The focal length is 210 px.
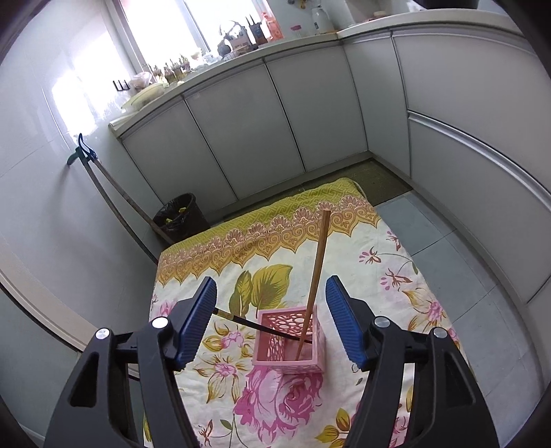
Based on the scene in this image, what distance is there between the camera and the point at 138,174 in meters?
0.919

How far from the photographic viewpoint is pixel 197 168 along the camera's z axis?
39.18 inches

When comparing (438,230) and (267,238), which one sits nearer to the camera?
(267,238)

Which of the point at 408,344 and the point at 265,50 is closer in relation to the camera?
the point at 408,344

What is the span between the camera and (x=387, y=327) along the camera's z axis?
0.221 feet

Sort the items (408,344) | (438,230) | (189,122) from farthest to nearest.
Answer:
(189,122) > (438,230) > (408,344)

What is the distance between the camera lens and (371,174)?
41.04 inches

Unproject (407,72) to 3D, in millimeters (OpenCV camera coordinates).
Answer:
(460, -523, 458)

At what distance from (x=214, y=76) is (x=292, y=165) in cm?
60.6

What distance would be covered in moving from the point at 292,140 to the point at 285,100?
210mm

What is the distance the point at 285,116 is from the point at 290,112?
0.034 meters

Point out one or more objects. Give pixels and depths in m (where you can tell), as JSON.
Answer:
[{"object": "light wooden chopstick", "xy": [315, 276]}, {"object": "pink perforated holder", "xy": [292, 348]}, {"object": "dark chopstick", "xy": [261, 327], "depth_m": 0.239}]

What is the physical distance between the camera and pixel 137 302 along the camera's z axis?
636 mm

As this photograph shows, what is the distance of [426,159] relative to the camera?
0.612 m

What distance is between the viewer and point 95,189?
1.953ft

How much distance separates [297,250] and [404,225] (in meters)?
0.569

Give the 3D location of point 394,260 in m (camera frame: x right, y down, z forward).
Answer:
(0.224, 0.060, 0.337)

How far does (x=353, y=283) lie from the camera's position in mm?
344
